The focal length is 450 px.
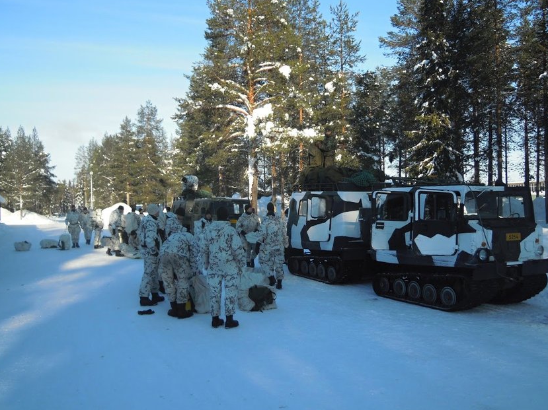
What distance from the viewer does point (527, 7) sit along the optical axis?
22.7 m

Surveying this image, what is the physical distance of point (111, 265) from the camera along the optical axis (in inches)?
569

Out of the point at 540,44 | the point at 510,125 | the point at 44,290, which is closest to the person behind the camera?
the point at 44,290

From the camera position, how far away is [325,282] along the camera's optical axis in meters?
11.7

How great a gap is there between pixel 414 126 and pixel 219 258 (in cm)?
2340

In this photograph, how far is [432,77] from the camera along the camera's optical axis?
21.6 m

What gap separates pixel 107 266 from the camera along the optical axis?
46.9 ft

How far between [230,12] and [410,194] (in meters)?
19.5

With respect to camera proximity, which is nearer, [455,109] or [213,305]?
[213,305]

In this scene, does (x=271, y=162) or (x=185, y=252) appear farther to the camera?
(x=271, y=162)

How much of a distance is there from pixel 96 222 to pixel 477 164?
1902 cm

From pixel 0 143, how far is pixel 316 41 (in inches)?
2354

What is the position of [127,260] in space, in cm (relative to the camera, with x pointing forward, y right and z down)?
(1593, -517, 196)

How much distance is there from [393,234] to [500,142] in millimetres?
15502

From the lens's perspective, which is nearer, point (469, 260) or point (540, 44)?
point (469, 260)

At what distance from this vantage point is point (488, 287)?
26.5 ft

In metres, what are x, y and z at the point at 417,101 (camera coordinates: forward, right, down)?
(23.24, 7.33, -5.30)

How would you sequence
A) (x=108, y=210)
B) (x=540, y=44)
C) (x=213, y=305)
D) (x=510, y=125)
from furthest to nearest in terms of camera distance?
(x=108, y=210) > (x=510, y=125) > (x=540, y=44) > (x=213, y=305)

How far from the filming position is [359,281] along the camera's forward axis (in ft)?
39.8

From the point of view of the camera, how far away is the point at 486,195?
333 inches

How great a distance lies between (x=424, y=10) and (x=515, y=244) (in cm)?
1769

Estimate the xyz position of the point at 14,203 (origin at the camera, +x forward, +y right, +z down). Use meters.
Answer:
(66.23, -37.86, -0.28)

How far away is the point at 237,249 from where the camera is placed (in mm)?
7254
